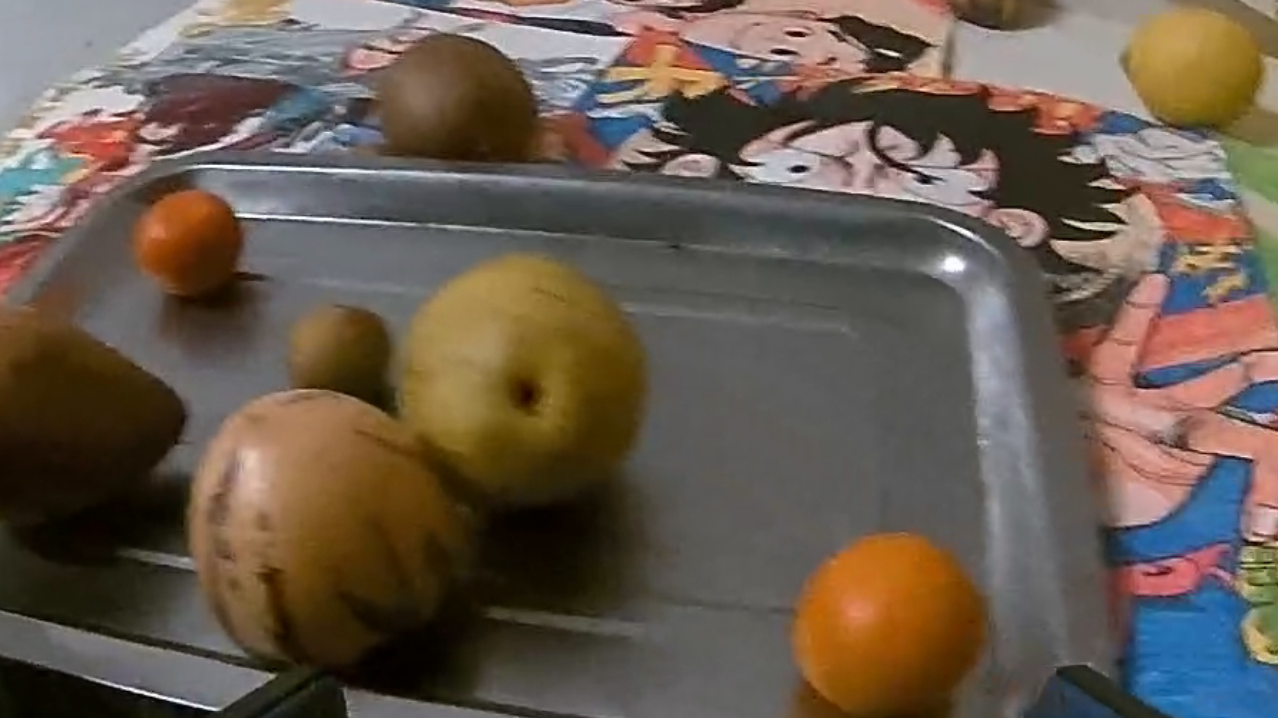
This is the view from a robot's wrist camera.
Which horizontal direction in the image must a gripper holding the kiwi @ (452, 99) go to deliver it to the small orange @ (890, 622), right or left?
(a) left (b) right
b
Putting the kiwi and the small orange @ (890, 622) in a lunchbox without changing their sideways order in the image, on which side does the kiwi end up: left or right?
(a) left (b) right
a
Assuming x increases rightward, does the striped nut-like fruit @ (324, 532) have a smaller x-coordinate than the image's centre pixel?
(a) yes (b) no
a
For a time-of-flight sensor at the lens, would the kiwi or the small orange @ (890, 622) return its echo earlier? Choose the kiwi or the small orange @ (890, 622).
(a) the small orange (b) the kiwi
a
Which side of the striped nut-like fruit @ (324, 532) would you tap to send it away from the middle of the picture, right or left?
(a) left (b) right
b
